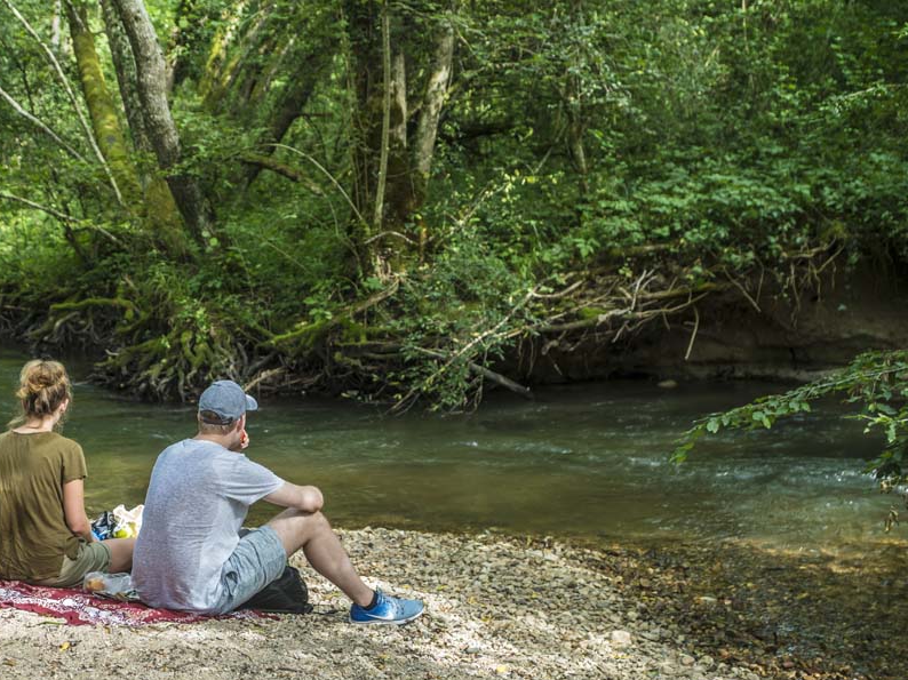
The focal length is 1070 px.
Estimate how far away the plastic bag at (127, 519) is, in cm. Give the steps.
Opposite edges: (124, 504), (124, 538)
Physical size ≈ 21.3 cm
Size in the image = 538 - 504 = 34 px
Distance = focal length · physical size / size in the image = 1070 · 21.3 / 34 = 670.3 cm
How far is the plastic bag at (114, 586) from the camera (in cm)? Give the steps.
Opposite edges: (82, 586), (135, 589)
Physical size ≈ 27.2 cm
Size in the image = √((135 - 82)² + (589 - 586)²) = 53 px
Distance = focal length · physical size / size in the image = 1070 · 27.2 / 53 = 549.1 cm
